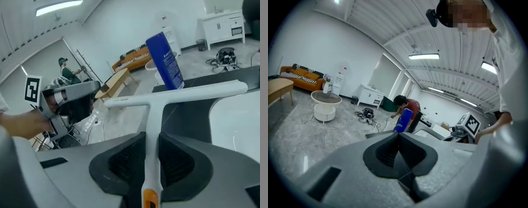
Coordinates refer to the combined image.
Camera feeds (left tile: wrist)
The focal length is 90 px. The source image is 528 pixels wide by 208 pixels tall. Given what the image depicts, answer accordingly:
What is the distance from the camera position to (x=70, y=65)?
3.171 m

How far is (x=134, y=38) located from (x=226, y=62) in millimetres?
2778

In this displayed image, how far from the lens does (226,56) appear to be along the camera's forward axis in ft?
2.802

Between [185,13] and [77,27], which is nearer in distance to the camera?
[185,13]

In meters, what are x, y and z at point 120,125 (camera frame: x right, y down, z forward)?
(-0.169, 0.373, 1.654)

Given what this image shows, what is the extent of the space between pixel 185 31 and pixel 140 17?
140.6cm

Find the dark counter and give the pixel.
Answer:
(199, 113)

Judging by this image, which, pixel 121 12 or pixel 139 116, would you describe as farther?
pixel 121 12

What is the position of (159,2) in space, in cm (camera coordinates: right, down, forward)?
(61.8, -267.6, 143.6)

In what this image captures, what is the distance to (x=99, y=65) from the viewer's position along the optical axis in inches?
151.60

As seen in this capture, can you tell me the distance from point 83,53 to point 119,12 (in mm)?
2079

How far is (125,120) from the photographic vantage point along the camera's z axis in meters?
1.671

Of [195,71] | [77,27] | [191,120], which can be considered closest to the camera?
[191,120]

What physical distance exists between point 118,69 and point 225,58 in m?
3.015

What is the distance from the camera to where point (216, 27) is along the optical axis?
96.5 centimetres

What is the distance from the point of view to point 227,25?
30.29 inches

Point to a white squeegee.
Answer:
(174,97)

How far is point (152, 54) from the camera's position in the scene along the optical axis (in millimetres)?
155

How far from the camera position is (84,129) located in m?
2.320
